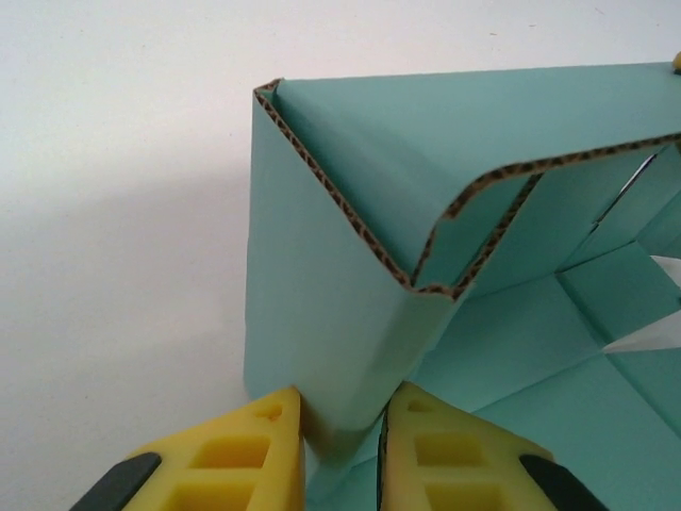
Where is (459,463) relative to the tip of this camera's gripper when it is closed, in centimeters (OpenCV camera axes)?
(1.9, 0.2, -2.1)

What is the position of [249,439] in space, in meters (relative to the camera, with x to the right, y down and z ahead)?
(-0.015, 0.032, 0.072)

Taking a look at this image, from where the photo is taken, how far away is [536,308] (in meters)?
0.180

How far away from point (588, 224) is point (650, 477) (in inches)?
3.79

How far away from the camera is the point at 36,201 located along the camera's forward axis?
0.528 feet

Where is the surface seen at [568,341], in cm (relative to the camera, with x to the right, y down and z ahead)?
(9.7, 3.6, 17.3)

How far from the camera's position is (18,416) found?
12.1cm

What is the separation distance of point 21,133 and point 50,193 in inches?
1.49

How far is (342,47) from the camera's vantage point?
26.7cm

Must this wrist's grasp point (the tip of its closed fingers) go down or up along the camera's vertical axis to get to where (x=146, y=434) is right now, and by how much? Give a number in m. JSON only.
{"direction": "down", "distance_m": 0.020}

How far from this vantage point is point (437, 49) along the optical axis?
0.956 feet

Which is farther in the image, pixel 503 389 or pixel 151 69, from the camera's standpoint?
pixel 151 69

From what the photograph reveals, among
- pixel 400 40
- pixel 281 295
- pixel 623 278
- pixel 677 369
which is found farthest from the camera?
pixel 400 40

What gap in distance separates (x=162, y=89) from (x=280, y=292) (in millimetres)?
173

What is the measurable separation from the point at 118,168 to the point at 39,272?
2.15 inches

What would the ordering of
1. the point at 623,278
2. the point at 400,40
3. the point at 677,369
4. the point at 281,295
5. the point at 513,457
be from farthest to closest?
the point at 400,40
the point at 623,278
the point at 677,369
the point at 281,295
the point at 513,457

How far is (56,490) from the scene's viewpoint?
113 millimetres

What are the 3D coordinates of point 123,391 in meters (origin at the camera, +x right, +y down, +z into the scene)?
(-0.067, 0.043, 0.130)

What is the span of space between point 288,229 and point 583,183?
0.125 m

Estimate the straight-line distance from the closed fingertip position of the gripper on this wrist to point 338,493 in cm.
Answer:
4.8

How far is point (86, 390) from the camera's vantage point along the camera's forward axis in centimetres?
12.8

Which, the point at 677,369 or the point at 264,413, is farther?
the point at 677,369

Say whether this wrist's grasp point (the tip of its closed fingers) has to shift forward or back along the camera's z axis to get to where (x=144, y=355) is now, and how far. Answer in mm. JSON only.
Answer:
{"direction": "forward", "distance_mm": 44}

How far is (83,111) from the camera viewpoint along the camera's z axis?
19.2 centimetres

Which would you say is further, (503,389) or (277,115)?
(503,389)

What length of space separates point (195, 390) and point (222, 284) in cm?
4.0

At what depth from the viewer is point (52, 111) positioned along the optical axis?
0.188 meters
